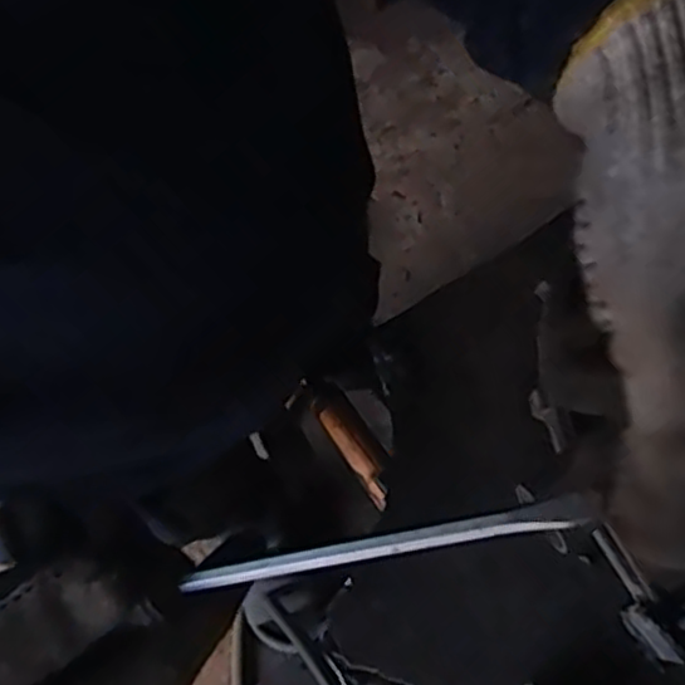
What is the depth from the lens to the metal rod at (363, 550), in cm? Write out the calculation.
Opposite edges: (187, 576), (596, 508)
True span across the view ≈ 12.2 cm
Span in the image = √((596 - 187)² + (576 - 508)²) = 415 px
Focal length ≈ 830 px
Depth = focal length · true span / span in the image = 830 · 12.2 / 415 = 24.4 cm
